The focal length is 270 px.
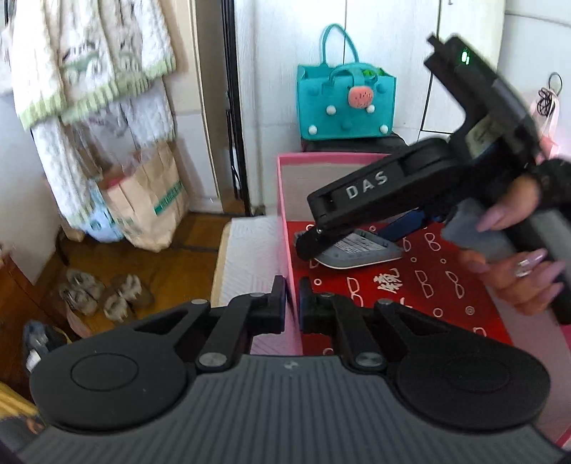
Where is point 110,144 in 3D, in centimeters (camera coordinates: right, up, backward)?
(-83.9, 35.8, -101.1)

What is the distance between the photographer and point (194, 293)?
1003 mm

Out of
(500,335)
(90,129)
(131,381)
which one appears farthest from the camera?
(90,129)

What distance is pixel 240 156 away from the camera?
1.040 metres

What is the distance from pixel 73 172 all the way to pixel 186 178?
2.167ft

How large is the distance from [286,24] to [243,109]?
1.134 ft

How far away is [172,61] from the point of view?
737mm

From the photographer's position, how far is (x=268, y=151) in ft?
3.373

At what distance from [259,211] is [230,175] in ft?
0.843

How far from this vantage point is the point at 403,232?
0.241 m

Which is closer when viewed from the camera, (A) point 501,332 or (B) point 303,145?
(A) point 501,332

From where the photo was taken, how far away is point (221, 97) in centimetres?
109.7

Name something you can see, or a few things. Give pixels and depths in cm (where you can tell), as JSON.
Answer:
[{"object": "teal felt bag", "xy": [346, 101], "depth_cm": 71.5}, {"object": "router", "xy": [360, 251]}, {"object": "pink box", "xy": [284, 217]}, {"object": "white knitted cardigan", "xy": [89, 60], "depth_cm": 45.1}]

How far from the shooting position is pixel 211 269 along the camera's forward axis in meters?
1.087

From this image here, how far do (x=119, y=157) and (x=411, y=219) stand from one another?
1.288 meters

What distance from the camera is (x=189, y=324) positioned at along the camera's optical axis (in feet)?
0.243

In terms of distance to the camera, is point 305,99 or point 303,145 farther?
point 303,145

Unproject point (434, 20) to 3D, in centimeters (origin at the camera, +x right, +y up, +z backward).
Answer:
(53.1, 73.2, -65.6)
